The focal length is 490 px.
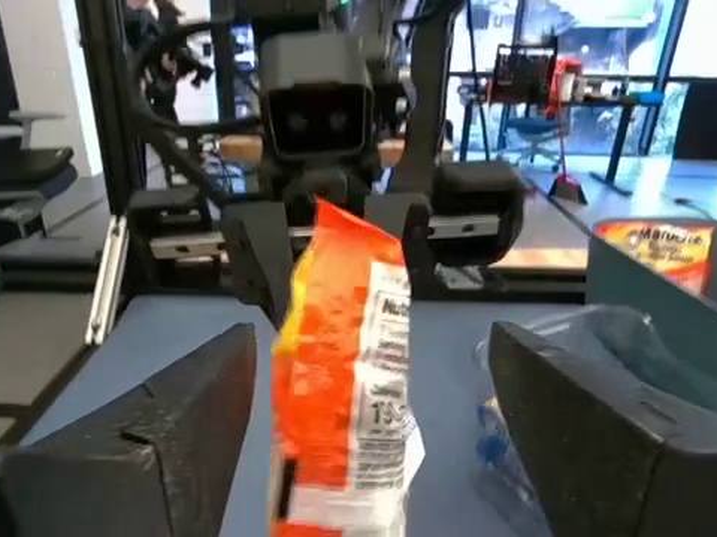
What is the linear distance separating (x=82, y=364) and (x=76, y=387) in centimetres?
3.8

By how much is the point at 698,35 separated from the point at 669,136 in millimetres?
813

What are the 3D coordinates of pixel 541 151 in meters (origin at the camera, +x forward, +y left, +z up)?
(4.158, -1.537, 0.988)

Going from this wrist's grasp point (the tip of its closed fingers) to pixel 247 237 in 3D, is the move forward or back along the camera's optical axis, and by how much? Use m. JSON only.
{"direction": "forward", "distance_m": 0.098}

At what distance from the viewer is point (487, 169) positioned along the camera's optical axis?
0.747 feet

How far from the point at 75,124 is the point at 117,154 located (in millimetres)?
2755

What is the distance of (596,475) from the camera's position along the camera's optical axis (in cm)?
7.3

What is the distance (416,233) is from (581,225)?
327.6 centimetres

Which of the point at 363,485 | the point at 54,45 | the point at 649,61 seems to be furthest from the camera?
the point at 649,61

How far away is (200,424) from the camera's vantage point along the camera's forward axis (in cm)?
7.3

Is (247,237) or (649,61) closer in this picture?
(247,237)

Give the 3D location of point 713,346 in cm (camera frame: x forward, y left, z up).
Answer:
(39.2, -28.0, -6.2)

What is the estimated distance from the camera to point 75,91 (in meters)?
2.744

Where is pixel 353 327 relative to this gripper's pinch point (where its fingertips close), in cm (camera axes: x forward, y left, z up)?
(0.6, 0.8, 0.4)

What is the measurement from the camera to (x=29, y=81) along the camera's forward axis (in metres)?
2.679

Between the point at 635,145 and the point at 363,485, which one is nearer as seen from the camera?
the point at 363,485

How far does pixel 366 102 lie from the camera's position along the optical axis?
21.2 cm

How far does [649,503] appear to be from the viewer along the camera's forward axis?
0.207ft

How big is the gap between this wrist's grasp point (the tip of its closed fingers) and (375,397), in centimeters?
1.3

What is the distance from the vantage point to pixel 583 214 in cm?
341.7

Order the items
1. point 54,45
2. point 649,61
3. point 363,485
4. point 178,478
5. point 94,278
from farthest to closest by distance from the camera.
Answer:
point 649,61 → point 54,45 → point 94,278 → point 363,485 → point 178,478

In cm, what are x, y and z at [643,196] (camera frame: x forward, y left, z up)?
(376.2, -215.8, 55.1)

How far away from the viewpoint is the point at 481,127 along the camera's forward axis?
3.821 metres

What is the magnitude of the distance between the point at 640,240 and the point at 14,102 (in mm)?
3221

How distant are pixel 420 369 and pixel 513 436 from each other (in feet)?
1.330

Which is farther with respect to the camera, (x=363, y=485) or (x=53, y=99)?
(x=53, y=99)

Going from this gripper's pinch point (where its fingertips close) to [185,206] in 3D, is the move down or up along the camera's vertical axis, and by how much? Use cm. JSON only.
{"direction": "up", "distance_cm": 4.7}
